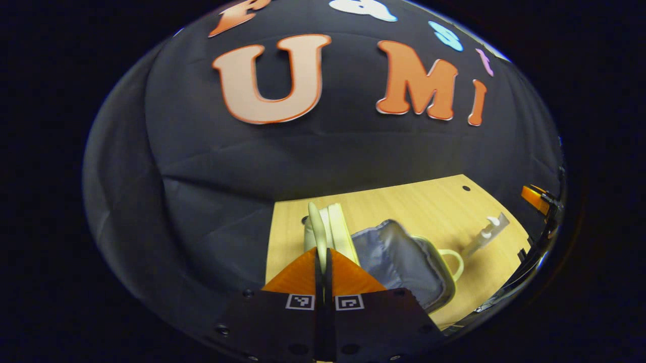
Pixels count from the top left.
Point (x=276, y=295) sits 6.1 cm from the camera.
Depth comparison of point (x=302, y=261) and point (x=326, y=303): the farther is point (x=302, y=261).
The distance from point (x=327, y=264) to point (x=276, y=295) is 5.0 cm.
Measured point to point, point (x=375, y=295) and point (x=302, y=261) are 6.4 cm apart.
